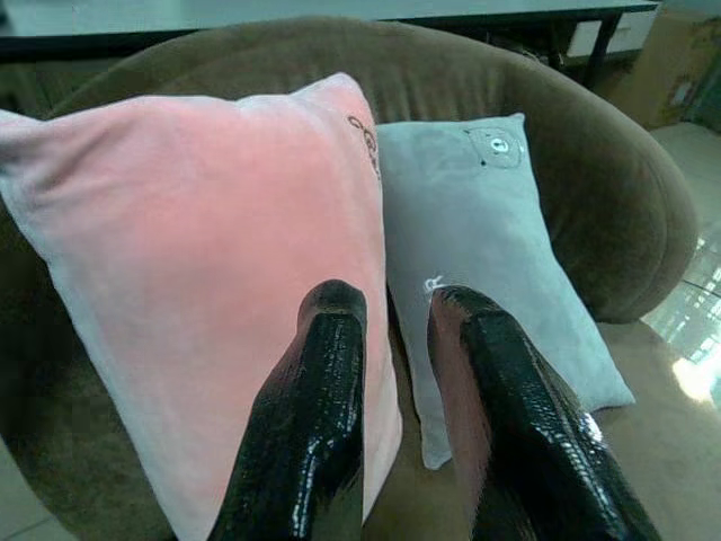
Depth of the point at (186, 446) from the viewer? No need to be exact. Roughly 29 centimeters from the viewpoint.
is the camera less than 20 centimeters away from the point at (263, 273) No.
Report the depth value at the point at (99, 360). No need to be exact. About 27 centimeters from the camera.
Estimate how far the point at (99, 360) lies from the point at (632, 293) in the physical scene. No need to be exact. Roughly 65 centimeters.
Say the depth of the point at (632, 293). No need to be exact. About 64 centimeters from the camera.
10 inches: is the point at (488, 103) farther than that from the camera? Yes.
